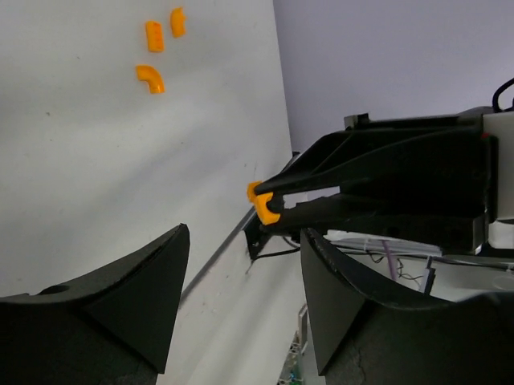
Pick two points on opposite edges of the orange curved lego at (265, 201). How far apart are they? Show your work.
True size ≈ 1.2 cm
Endpoints: (255, 207), (272, 198)
Size in pixels = √((272 − 255)² + (207 − 198)²) = 19 px
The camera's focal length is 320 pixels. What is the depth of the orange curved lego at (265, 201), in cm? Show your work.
Distance from the camera = focal length × true size ÷ size in pixels = 320 × 1.2 ÷ 19 = 20.2 cm
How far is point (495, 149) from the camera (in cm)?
16.3
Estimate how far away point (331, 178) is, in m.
0.182
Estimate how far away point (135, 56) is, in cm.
35.5
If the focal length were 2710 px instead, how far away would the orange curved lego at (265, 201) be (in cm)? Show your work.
Distance from the camera = focal length × true size ÷ size in pixels = 2710 × 1.2 ÷ 19 = 171.2 cm
